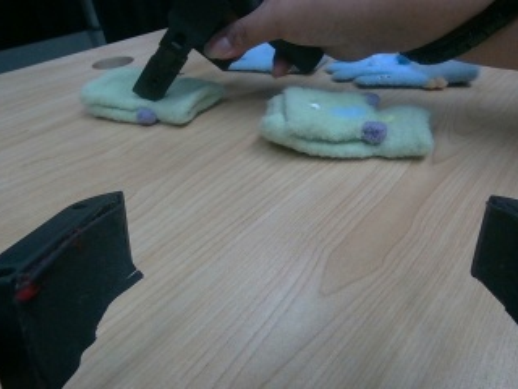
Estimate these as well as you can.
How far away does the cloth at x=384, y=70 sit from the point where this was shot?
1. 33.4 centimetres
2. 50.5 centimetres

1.

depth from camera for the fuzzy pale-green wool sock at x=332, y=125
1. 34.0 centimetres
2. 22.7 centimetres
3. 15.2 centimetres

2.

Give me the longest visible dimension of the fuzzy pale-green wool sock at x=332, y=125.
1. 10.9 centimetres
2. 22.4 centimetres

1.

